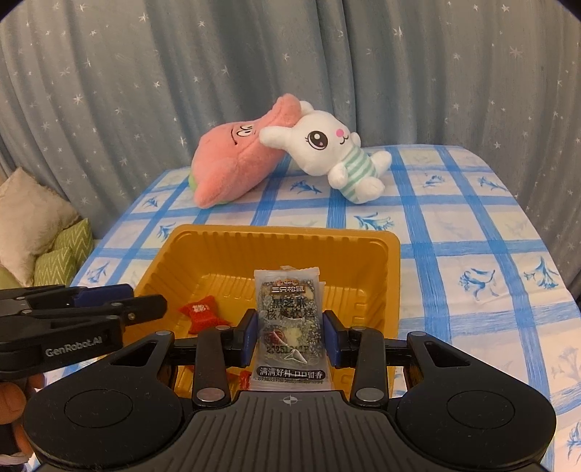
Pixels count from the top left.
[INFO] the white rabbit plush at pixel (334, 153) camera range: 35.2 cm
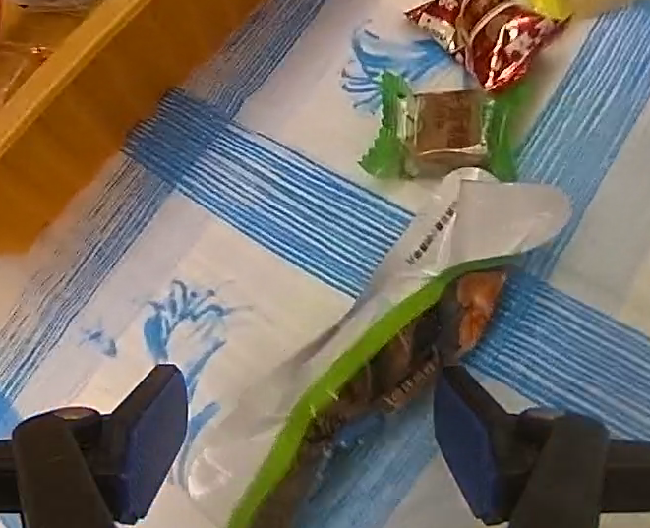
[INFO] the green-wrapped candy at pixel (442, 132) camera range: 18.9 cm
